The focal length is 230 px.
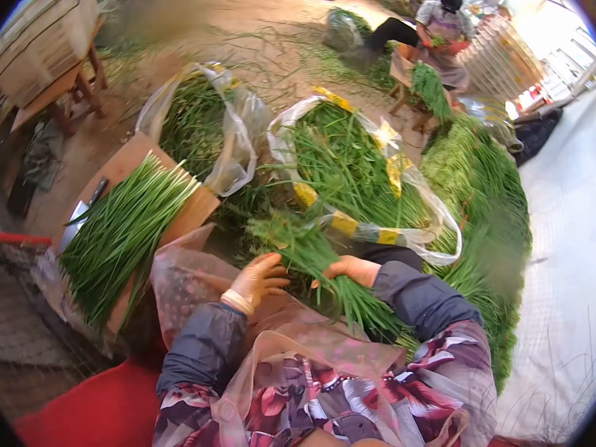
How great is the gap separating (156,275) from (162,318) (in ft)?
0.276

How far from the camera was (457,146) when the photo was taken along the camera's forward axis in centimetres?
82.2

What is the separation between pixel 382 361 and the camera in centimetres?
24.2

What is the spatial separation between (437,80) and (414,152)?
522 millimetres

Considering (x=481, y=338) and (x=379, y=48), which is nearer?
(x=481, y=338)

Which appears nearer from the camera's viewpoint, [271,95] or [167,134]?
[167,134]

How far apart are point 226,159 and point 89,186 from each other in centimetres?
48.8

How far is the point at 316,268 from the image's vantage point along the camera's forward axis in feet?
1.406

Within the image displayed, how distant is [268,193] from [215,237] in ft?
0.845

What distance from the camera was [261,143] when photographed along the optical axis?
35.26 inches

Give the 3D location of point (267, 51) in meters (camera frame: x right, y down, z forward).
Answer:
(-0.183, -1.069, 1.118)

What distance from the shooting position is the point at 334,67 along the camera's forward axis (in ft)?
4.033

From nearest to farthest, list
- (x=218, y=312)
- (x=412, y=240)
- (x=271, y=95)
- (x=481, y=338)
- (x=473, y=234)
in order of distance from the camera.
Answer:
(x=481, y=338), (x=218, y=312), (x=412, y=240), (x=473, y=234), (x=271, y=95)

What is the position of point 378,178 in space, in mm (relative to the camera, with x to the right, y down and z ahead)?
(242, -136, 650)

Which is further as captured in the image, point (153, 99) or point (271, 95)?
point (271, 95)

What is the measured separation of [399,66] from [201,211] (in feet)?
4.271

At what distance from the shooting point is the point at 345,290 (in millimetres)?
373

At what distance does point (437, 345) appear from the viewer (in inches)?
9.48

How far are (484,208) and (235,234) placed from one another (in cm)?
108.8

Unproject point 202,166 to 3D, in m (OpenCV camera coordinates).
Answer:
(-0.348, -0.210, 0.768)

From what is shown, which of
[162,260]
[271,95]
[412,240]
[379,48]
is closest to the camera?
[162,260]

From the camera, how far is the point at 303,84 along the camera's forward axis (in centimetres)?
107.8

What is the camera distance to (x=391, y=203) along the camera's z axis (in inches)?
25.80
